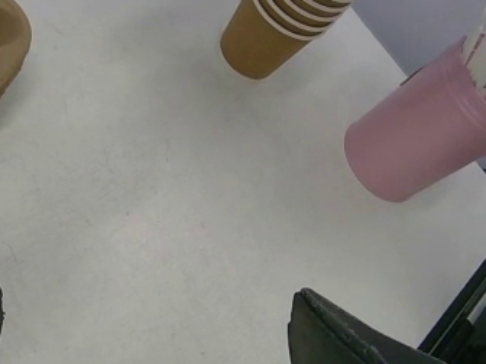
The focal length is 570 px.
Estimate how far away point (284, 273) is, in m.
0.523
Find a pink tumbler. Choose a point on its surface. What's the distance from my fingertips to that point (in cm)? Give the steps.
Where the fingertips would meet: pixel (142, 297), depth ≈ 14.9 cm
Pink tumbler: pixel (433, 124), depth ≈ 52.7 cm
Ahead = object depth − fingertip depth = 52.7 − 14.9 = 37.8 cm
Right of the fingertips ≈ 25.8 cm
Down from the fingertips ≈ -11.7 cm
Distance = √(ahead² + right² + down²) = √(37.8² + 25.8² + (-11.7)²) = 47.2 cm
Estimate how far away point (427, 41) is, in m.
0.747
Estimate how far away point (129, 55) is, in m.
0.544
